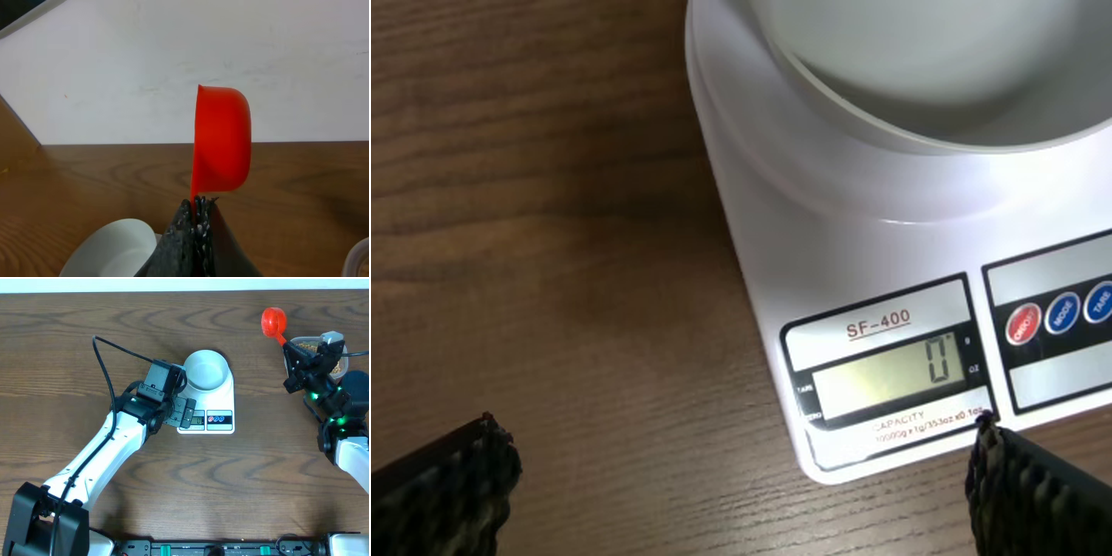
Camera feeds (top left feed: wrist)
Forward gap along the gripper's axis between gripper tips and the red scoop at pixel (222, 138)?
0.7 inches
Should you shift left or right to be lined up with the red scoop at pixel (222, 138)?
Right
